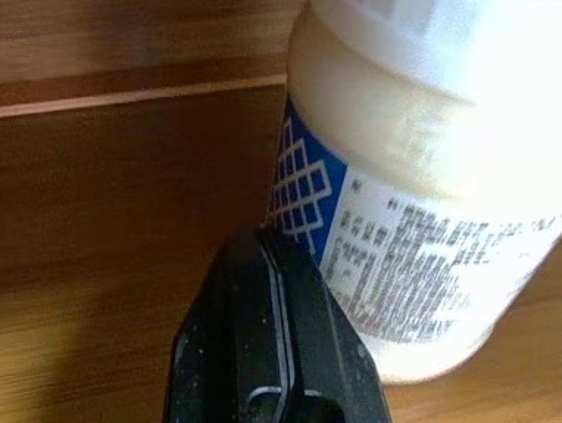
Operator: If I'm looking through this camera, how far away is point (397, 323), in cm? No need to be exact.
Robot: 12 cm
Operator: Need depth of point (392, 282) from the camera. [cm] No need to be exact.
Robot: 11 cm
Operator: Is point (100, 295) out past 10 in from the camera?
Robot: no
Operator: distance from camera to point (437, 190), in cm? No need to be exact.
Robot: 9 cm
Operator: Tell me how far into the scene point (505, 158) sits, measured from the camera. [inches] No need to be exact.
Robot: 3 in
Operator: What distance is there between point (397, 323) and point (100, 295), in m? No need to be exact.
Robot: 0.08 m
